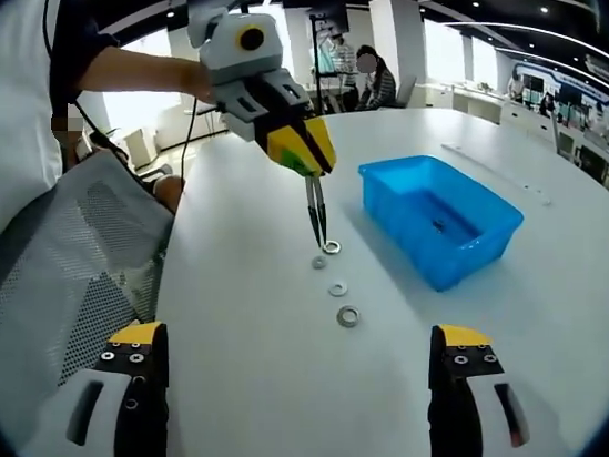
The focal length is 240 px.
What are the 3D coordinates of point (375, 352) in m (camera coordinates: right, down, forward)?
(0.050, 0.088, 0.144)

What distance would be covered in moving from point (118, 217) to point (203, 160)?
358mm

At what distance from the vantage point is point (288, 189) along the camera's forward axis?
353 millimetres

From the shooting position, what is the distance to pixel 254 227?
28.0 cm

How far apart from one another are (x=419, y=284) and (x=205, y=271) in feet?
0.687

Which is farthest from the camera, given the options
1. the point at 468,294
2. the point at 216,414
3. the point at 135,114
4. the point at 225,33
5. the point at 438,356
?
the point at 135,114

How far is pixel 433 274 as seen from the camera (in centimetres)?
17.5

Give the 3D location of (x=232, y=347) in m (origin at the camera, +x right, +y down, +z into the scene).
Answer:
(-0.055, 0.092, 0.157)

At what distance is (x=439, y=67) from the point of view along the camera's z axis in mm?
3326

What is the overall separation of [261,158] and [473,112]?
10.549 ft

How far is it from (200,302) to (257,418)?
120 mm

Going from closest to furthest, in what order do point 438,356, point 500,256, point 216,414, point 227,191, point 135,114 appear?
point 438,356, point 216,414, point 500,256, point 227,191, point 135,114

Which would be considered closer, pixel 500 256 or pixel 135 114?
pixel 500 256

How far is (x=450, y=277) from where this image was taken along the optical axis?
0.524 feet

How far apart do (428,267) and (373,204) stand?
10.5cm

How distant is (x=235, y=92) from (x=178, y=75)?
0.113m

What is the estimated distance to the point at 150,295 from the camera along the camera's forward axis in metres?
0.218

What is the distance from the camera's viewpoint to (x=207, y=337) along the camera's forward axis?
0.165m

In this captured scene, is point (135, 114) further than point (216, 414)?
Yes

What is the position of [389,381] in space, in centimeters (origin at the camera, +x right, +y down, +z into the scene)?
(5.7, 10.1, 12.4)

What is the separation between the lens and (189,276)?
223mm

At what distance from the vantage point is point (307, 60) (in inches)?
132.14

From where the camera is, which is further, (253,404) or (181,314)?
(181,314)
